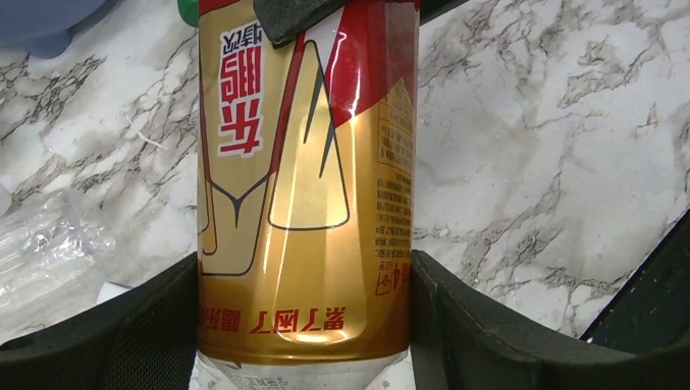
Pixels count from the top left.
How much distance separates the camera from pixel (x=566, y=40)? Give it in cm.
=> 35.1
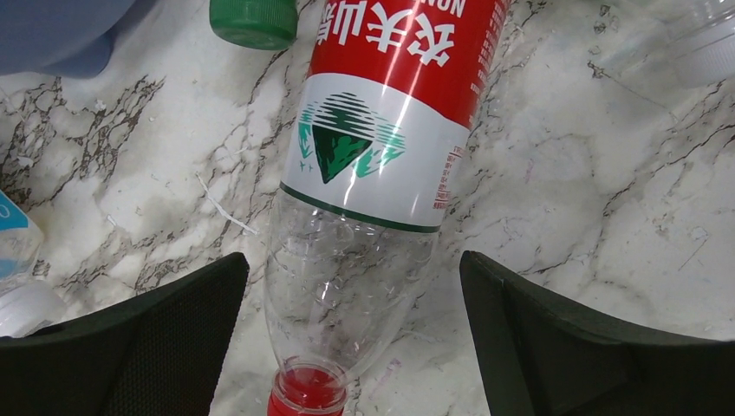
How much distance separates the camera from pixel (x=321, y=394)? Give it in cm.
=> 13.7
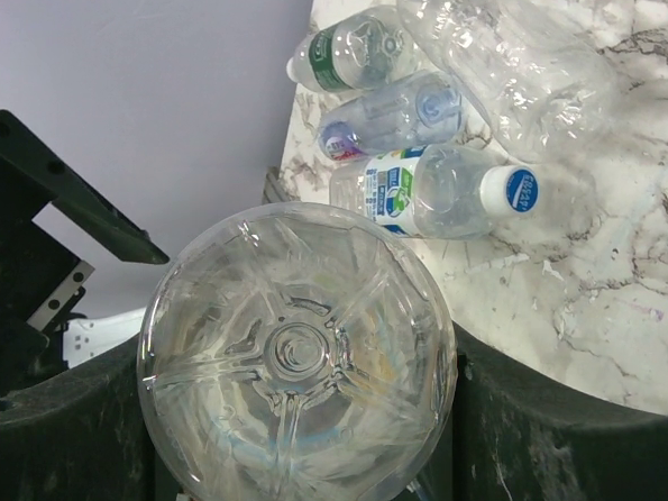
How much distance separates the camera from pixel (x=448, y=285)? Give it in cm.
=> 38.9
